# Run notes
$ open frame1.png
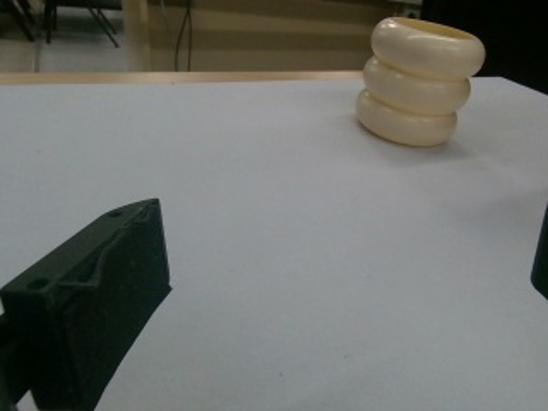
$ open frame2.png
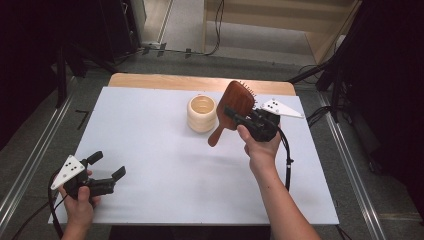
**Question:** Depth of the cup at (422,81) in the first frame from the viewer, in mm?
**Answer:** 314

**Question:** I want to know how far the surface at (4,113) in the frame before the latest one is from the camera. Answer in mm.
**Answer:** 309

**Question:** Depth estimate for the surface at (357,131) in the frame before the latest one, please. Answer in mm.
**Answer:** 362

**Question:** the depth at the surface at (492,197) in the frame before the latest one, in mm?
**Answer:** 286

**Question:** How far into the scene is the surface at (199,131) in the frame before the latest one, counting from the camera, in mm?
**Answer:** 323

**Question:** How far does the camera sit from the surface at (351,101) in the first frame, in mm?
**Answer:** 430

